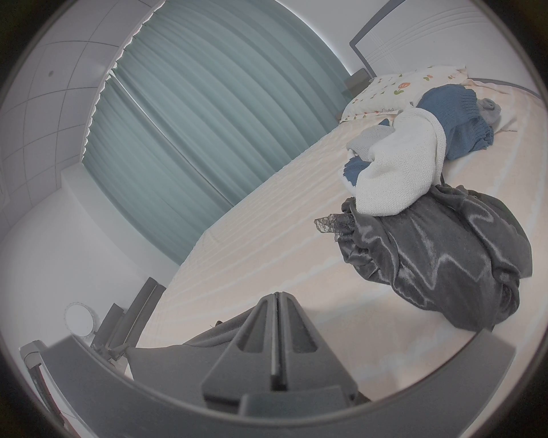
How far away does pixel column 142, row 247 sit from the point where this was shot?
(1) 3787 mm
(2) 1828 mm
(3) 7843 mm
2
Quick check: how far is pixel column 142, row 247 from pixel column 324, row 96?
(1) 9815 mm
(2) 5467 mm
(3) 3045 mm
3
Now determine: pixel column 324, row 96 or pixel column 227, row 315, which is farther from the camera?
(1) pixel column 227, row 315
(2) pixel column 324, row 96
2
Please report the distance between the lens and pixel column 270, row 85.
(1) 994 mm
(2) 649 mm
1
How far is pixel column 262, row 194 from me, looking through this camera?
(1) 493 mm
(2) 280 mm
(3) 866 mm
3
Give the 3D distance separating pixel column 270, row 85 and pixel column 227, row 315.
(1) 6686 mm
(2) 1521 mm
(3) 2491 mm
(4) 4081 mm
2
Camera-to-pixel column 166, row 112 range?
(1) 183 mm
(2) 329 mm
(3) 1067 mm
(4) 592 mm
3
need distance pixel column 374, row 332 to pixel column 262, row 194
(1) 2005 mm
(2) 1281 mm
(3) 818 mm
3
